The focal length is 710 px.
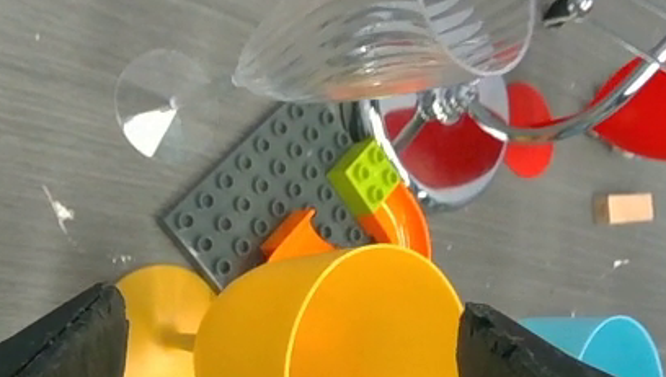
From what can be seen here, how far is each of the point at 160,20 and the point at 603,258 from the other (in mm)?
437

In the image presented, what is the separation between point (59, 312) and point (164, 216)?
0.24 meters

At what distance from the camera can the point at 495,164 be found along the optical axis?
0.51 metres

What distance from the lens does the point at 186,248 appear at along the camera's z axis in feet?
1.18

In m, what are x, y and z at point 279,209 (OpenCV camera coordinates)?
(-0.030, 0.012, 0.396)

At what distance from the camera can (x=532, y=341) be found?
0.358 ft

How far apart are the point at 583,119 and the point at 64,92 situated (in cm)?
31.1

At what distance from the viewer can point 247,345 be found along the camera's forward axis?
225 mm

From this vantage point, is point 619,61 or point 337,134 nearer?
point 337,134

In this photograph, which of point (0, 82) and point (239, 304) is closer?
point (239, 304)

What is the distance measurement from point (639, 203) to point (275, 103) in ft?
1.28

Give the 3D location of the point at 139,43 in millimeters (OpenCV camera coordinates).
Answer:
(-99, -74, 361)

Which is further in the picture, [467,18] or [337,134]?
[337,134]

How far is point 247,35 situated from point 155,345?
179 mm

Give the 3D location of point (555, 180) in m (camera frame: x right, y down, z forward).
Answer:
(0.182, -0.006, 0.585)

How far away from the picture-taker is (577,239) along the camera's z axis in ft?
1.96

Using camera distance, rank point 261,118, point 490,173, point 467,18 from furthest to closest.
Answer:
point 490,173 > point 261,118 > point 467,18

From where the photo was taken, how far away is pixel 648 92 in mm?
444

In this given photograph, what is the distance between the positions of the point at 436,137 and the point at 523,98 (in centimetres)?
12.6

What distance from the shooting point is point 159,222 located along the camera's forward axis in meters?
0.36

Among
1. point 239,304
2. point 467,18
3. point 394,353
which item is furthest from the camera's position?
point 394,353

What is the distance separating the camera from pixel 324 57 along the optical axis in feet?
0.78

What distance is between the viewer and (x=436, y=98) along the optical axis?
1.519 ft
